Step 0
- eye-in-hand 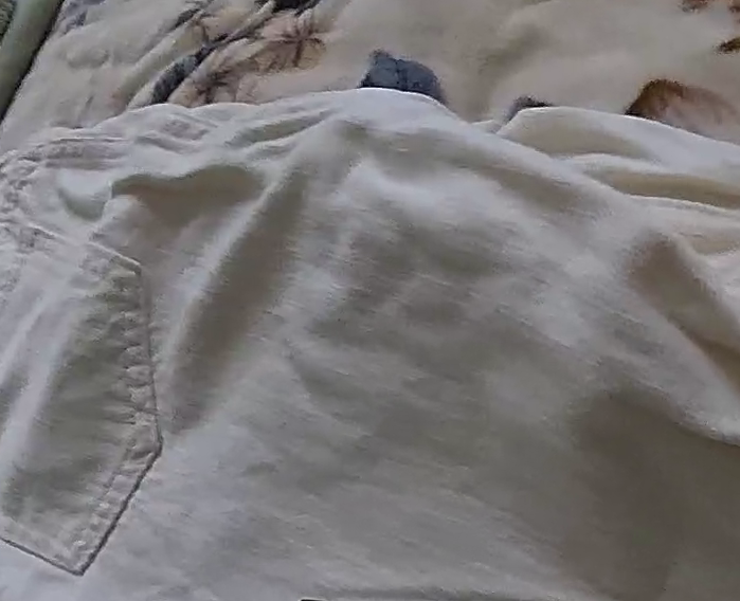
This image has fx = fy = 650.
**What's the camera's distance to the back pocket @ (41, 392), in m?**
0.232

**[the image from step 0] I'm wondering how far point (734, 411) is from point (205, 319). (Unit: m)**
0.155

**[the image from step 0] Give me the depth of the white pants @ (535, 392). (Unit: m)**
0.137

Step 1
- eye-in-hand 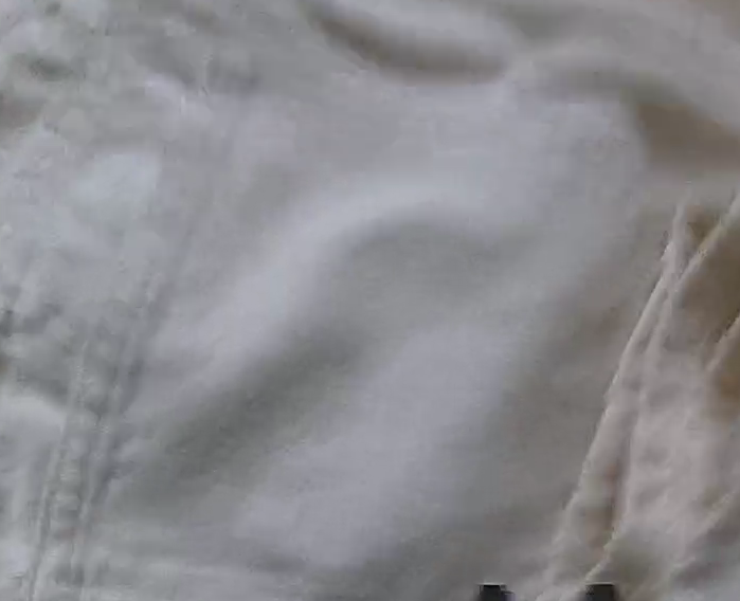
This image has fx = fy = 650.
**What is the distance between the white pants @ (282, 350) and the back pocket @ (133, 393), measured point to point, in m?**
0.033

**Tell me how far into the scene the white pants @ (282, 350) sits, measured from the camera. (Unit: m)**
0.130

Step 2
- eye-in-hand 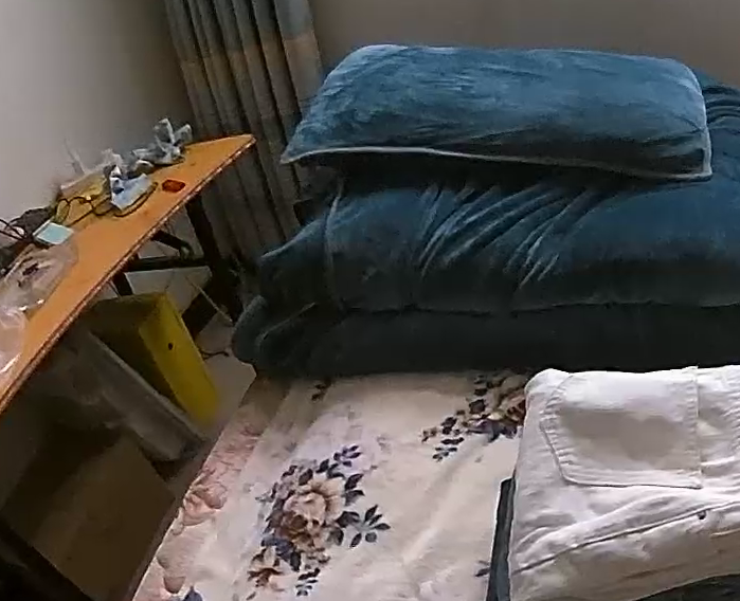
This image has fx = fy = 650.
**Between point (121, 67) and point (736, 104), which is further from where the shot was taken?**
point (121, 67)

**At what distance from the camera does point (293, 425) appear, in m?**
0.999

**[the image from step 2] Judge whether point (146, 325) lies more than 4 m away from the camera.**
no

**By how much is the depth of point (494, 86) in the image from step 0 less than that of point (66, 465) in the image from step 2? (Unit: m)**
1.238

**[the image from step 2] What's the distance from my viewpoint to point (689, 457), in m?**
0.482

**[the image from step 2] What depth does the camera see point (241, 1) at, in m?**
1.727

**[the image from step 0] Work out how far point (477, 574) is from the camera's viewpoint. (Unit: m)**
0.146

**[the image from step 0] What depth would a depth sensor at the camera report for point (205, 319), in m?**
0.203

